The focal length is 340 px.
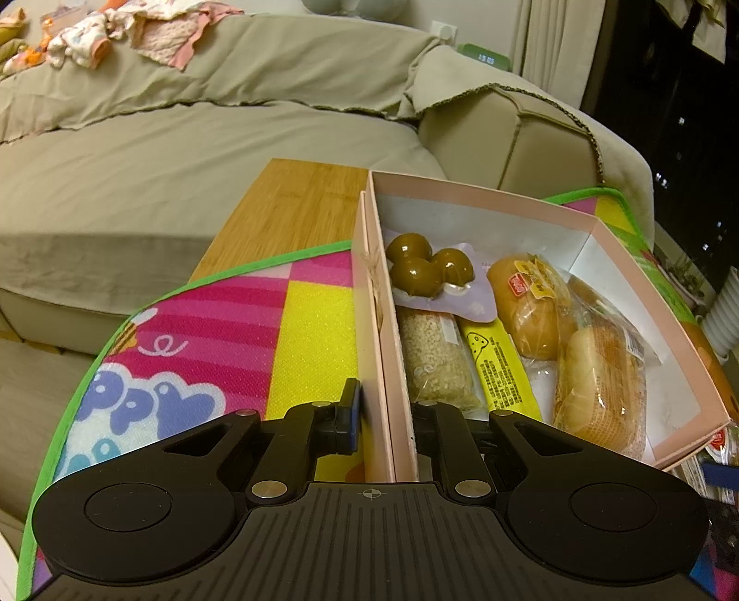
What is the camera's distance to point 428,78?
636mm

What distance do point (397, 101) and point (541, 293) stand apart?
81.2 centimetres

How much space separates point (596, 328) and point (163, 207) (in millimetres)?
514

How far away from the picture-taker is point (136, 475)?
5.5 cm

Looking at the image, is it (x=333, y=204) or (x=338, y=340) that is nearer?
(x=338, y=340)

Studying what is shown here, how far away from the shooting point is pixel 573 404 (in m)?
0.136

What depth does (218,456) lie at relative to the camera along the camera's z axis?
0.067 m

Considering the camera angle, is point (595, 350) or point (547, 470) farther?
point (595, 350)

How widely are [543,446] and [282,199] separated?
0.985 feet

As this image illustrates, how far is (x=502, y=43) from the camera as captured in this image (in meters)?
0.882

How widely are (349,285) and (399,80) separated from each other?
0.807m

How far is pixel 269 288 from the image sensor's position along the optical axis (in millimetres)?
211

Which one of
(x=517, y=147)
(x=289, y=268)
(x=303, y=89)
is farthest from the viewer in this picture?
(x=303, y=89)

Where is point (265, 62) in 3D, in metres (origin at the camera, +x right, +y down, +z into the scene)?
(-0.280, -0.641, 0.725)

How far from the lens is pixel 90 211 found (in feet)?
1.294

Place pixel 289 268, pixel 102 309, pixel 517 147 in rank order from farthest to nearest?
pixel 102 309
pixel 517 147
pixel 289 268

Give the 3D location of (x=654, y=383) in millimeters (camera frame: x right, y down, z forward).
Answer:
(176, 49, 156)

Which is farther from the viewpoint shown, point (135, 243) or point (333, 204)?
point (135, 243)

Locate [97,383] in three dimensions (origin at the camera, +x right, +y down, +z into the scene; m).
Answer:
(-0.144, 0.042, 0.137)

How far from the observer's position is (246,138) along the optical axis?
56.2 centimetres

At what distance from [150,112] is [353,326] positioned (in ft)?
3.037

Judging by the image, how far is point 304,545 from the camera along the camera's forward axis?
4.5 centimetres

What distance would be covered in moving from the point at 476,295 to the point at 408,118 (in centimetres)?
76.3
